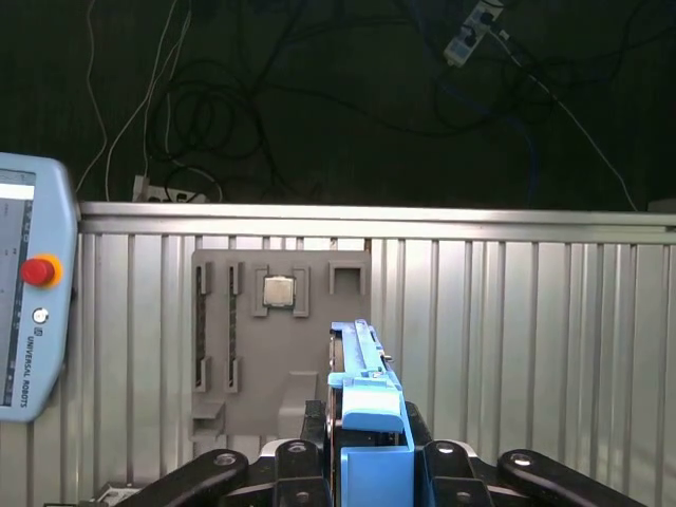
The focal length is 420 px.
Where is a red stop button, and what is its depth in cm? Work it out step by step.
Location: (38, 271)
Edges: (38, 259), (38, 286)
Size in the image = 286 - 259 = 27 px
Physical size ≈ 2.9 cm
Depth = focal length * physical size / size in the image = 420 * 2.9 / 27 = 45.1 cm
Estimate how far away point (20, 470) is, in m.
0.49
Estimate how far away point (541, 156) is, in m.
1.33
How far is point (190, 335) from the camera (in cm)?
49.0
